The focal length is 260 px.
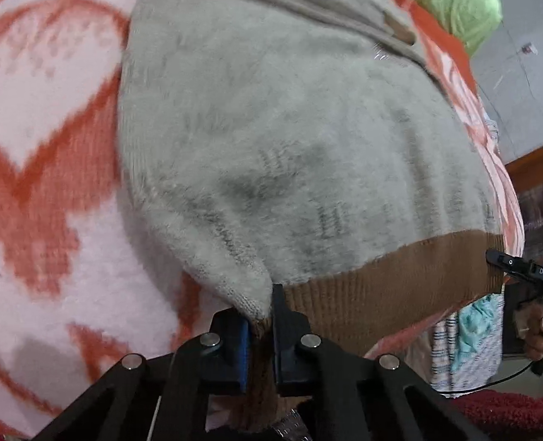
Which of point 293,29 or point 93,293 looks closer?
point 93,293

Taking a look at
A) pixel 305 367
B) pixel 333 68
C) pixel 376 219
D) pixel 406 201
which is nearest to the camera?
pixel 305 367

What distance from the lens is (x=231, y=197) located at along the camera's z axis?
122mm

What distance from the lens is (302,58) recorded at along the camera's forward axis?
0.19 m

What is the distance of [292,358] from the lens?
7.4cm

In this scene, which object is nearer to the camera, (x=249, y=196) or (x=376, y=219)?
(x=249, y=196)

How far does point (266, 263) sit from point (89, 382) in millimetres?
111

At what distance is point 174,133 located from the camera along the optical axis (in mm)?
123

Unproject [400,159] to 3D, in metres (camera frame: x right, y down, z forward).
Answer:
(0.111, -0.053, 0.196)

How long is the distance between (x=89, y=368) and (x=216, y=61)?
0.20m

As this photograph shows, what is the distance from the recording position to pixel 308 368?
0.230ft

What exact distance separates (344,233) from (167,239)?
0.317ft

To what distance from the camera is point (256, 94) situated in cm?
15.3

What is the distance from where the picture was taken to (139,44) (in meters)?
0.13

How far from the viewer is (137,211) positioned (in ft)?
0.34

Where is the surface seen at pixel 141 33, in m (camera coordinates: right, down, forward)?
(-0.092, -0.136, 0.130)

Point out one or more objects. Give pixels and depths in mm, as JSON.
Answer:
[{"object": "grey knit sweater", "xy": [286, 146], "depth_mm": 143}, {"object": "brown ribbed hem", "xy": [381, 282], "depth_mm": 147}]

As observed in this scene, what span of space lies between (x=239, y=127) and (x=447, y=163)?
0.23 metres
